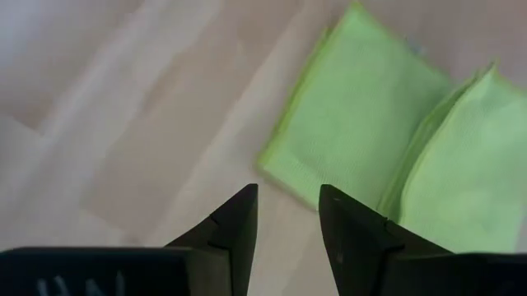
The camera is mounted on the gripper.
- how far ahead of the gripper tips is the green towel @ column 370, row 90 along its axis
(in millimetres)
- About 114mm along the axis.
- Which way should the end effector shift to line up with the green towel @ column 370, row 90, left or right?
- My answer: right.
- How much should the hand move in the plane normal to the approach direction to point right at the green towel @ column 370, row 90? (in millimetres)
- Move 71mm to the right and 29mm up.
